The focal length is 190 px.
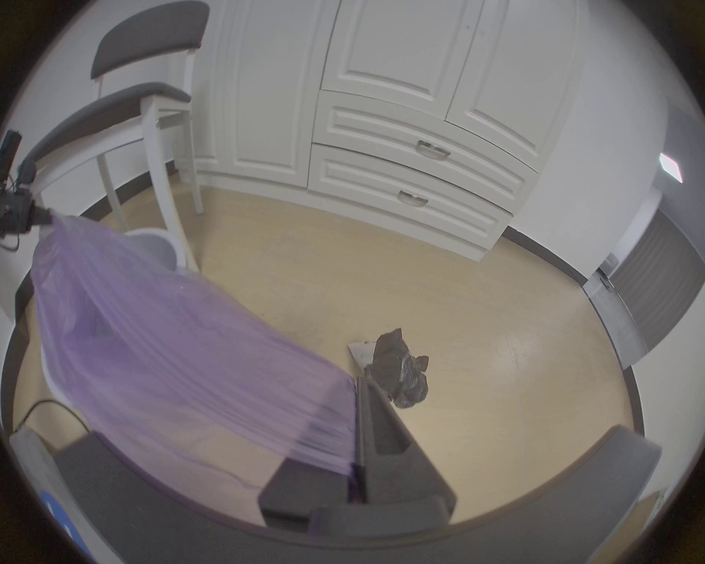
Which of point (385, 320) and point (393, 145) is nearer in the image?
point (385, 320)

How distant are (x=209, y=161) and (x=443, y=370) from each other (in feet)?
3.845

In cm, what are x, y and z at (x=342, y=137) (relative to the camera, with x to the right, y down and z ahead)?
(-3.4, -47.9, 53.4)

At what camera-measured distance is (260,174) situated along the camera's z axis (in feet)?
2.232

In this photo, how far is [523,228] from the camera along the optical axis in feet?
3.482

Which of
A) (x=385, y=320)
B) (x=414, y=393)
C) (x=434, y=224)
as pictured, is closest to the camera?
(x=414, y=393)

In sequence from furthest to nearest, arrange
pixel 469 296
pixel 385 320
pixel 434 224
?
pixel 434 224
pixel 469 296
pixel 385 320

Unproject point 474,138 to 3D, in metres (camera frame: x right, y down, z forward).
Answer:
(0.380, -0.450, 0.443)

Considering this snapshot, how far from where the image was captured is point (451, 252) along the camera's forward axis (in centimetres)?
76.2

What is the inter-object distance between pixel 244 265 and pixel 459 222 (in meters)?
0.749

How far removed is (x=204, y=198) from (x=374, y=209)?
75.0cm

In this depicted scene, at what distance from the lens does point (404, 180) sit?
0.602 meters

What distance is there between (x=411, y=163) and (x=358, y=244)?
1.071 ft

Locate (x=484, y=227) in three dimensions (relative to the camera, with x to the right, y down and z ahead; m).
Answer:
(0.513, -0.215, 0.639)

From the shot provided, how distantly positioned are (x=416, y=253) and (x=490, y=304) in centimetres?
33.1

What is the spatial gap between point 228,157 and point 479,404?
1.189m

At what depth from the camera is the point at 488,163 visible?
0.479 meters

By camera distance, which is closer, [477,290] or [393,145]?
[393,145]

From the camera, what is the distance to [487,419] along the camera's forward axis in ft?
1.043

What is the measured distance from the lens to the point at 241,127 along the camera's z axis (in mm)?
540

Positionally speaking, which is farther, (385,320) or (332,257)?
(332,257)

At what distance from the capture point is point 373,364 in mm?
267

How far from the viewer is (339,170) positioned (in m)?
0.624
